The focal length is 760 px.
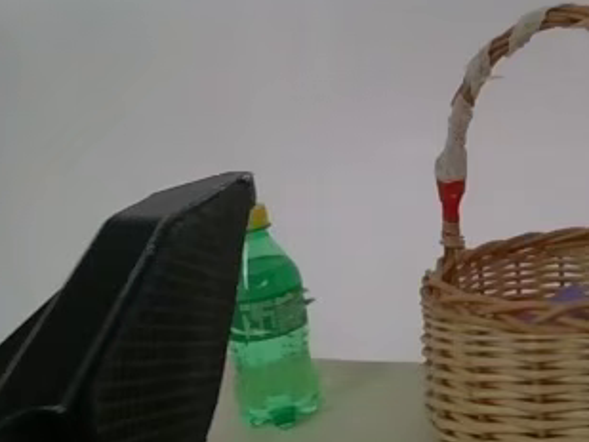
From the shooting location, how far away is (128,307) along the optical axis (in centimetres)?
6.9

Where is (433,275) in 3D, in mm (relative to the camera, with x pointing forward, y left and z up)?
(494, -92, -35)

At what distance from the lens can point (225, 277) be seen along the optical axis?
0.306 feet

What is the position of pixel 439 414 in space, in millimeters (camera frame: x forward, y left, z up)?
(451, -86, -114)

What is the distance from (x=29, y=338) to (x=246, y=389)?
0.509 m

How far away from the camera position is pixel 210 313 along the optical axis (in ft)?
0.288

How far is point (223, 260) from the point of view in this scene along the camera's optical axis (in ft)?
0.304

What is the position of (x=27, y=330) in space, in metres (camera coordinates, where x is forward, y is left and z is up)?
(0.069, 0.023, -0.009)

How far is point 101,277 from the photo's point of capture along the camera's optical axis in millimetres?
72

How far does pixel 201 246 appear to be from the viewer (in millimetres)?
85

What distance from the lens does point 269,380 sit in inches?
22.01

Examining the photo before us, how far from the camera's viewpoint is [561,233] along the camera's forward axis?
1.691 ft

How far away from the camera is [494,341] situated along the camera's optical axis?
40.0 centimetres
